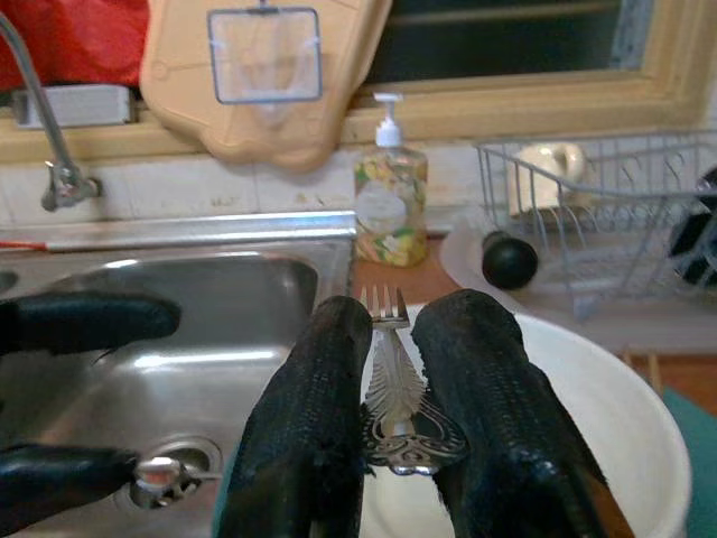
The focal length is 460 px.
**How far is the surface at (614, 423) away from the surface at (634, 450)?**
18 millimeters.

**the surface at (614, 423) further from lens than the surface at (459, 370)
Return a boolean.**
True

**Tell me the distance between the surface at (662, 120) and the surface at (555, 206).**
239 millimeters.

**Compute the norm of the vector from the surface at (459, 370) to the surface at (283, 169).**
571 millimeters.

